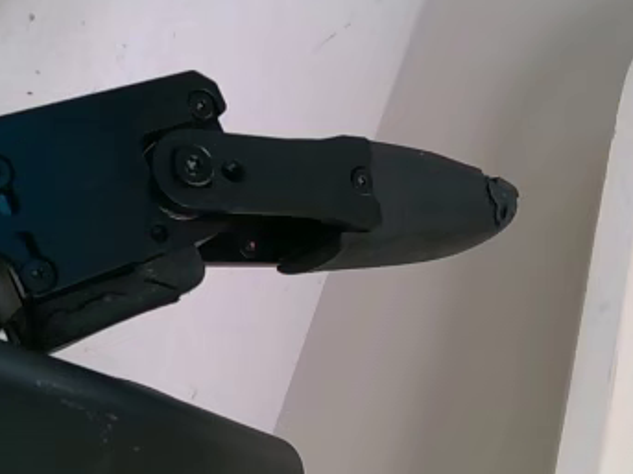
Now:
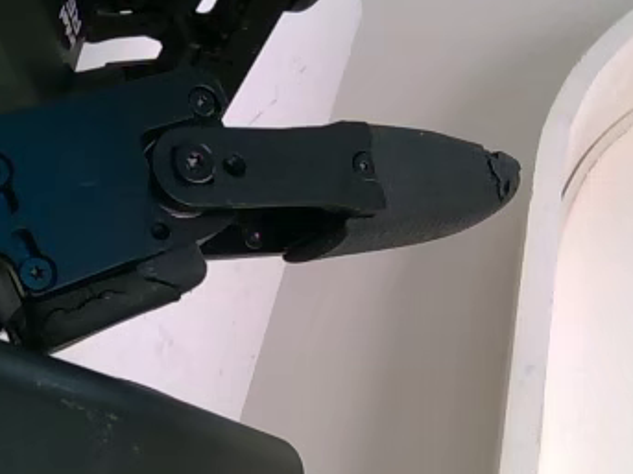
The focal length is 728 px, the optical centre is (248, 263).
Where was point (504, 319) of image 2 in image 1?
[575, 264]
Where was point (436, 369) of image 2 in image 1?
[500, 310]
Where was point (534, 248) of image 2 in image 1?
[610, 189]
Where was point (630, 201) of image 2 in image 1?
out of view
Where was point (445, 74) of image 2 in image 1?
[527, 16]
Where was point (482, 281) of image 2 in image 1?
[554, 225]
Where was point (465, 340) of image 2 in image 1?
[533, 283]
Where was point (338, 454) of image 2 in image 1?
[396, 389]
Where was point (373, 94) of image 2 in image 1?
[451, 36]
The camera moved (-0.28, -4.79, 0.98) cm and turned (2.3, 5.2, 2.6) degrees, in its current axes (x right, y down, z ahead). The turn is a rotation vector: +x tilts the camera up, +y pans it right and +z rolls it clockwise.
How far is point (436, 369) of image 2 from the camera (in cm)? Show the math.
In image 1: (500, 310)
Lens distortion: small
Corrected for the turn = (500, 310) rotated by (-2.3, -5.2, -2.6) degrees = (431, 328)
Shift in y = 328 - 369 = -41 px
Pixels from centre = 328 - 263 = 65 px
Depth = (focal length * move down - pixels from centre * move ahead) / shift = (728 * (-4.79) - 65 * 0.98) / (-41) = (-3487.12 - 63.7) / (-41) = -3550.82 / (-41) = 86.6 cm
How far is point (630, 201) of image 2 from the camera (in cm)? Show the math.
In image 1: out of view, so can't triangulate
Estimated depth ~ 94.0 cm
